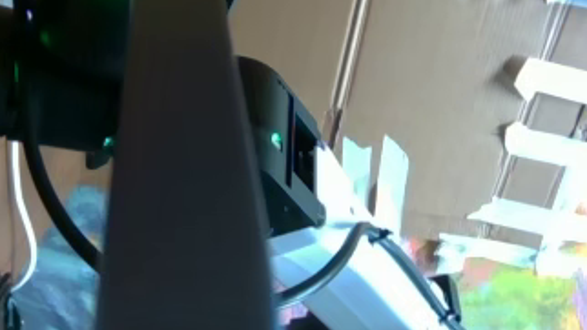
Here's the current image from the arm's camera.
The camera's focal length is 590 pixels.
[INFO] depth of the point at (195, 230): 5.7 cm
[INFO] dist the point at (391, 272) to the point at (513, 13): 75.7 cm
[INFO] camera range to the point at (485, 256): 115.6 cm
